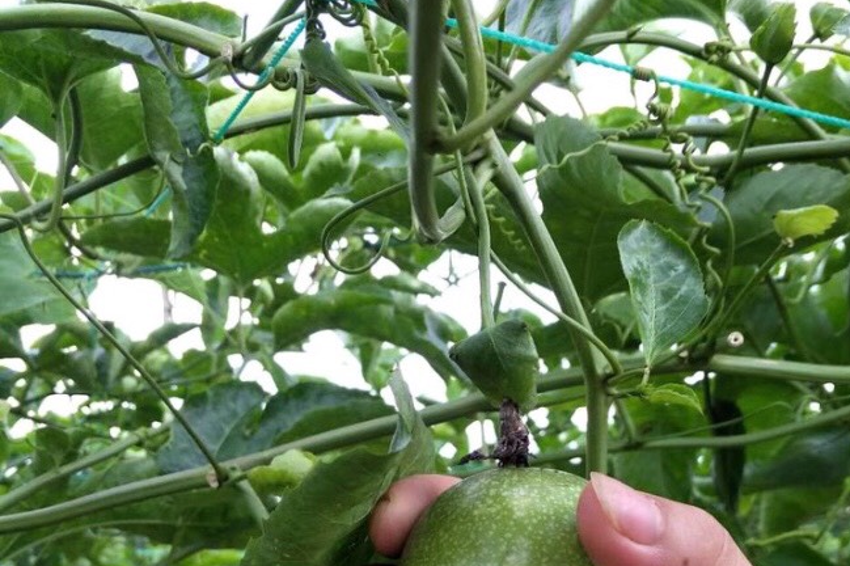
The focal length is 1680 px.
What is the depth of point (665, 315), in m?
0.396
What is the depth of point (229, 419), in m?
0.518
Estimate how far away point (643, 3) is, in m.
0.522
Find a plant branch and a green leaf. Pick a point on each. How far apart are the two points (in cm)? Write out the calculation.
Plant branch: pixel (563, 298), depth ~ 37.5 cm
Green leaf: pixel (311, 562), depth ~ 40.1 cm
Difference across the image ~ 8.4 cm
Depth difference = 40.1 - 37.5 = 2.6 cm
Straight-line distance = sqrt(difference across the image**2 + depth difference**2) = sqrt(8.4**2 + 2.6**2) = 8.8 cm
